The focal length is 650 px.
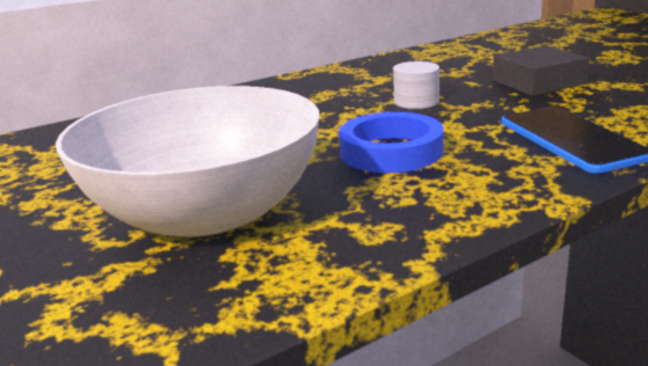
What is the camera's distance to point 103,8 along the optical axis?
3.126 feet

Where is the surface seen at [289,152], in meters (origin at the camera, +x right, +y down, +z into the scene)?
(-0.025, -0.022, 0.476)

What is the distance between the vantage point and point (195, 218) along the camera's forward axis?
471 millimetres

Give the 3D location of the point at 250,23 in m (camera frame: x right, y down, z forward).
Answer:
(-0.116, -0.256, 1.073)

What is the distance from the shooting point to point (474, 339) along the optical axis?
168.2 centimetres

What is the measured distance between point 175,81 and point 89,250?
56.6cm

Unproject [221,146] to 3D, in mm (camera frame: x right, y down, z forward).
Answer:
(-94, -34, 619)

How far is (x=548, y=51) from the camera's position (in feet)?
2.74

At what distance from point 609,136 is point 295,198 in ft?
1.05

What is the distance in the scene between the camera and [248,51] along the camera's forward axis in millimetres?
1086

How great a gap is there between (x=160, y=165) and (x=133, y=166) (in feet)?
0.08

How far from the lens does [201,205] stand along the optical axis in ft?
1.51

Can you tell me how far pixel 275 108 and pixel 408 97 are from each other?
0.22 m

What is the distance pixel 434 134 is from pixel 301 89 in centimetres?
29.1

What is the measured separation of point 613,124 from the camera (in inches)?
26.66

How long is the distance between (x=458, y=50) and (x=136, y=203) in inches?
26.81

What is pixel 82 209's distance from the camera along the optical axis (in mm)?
585

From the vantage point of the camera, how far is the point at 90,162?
1.810 ft
